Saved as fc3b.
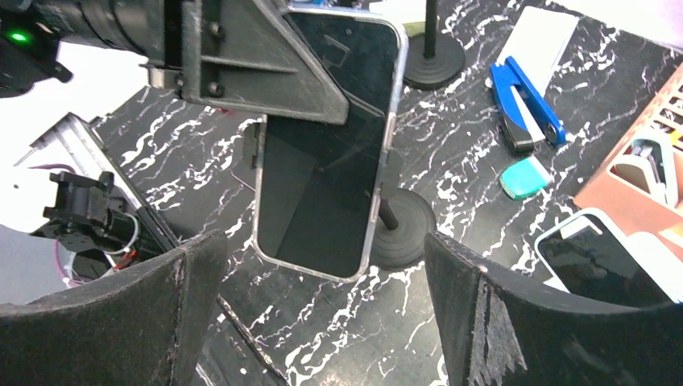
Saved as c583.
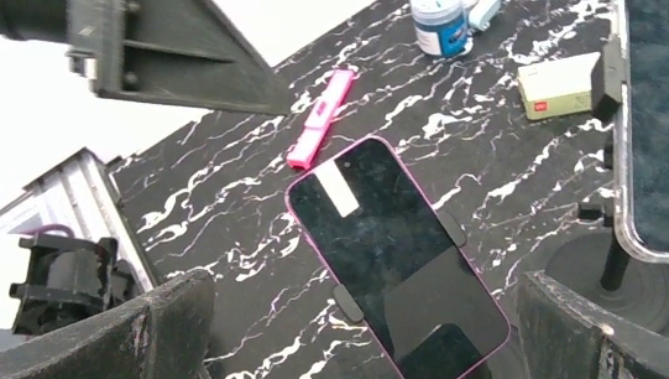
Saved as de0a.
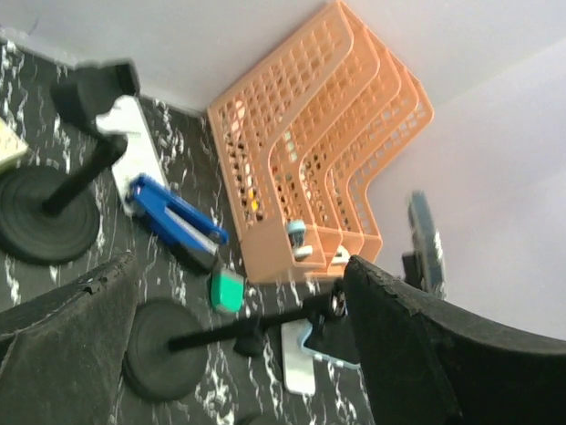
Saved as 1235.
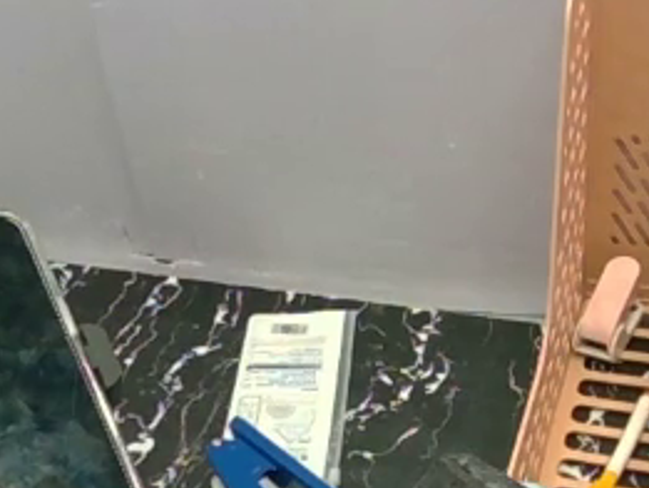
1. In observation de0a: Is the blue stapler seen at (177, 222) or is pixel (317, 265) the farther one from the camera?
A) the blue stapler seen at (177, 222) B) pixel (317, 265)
B) pixel (317, 265)
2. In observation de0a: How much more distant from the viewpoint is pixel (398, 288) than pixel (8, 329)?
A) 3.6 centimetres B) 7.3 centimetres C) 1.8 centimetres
A) 3.6 centimetres
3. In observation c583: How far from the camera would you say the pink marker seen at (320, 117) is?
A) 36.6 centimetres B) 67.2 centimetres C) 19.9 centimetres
B) 67.2 centimetres
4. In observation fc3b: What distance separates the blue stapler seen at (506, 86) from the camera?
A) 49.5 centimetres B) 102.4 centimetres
A) 49.5 centimetres
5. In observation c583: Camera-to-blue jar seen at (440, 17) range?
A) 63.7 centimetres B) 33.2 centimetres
A) 63.7 centimetres
